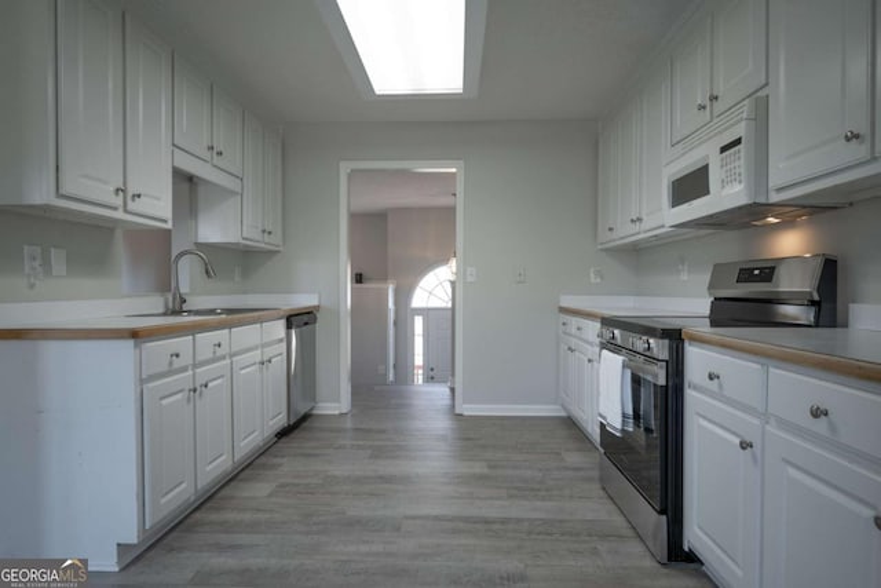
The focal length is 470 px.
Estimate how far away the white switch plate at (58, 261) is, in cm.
199.7
